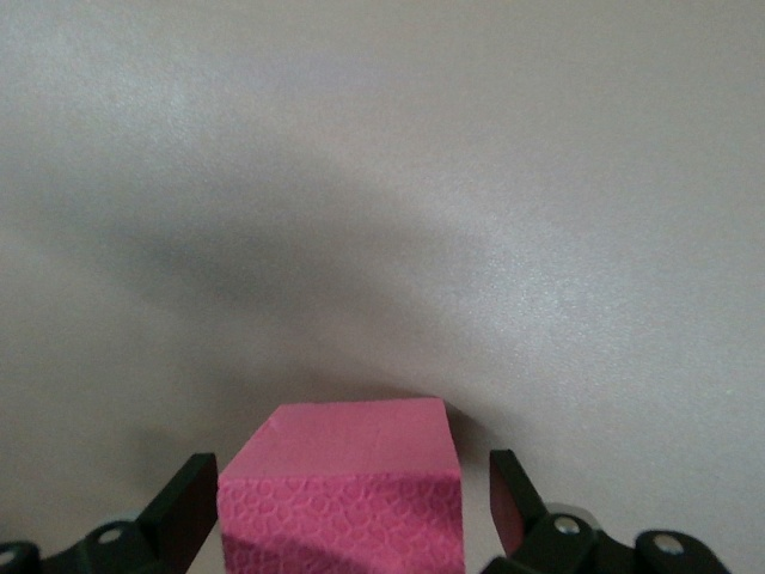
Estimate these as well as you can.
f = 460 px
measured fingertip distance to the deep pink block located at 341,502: 0.055m
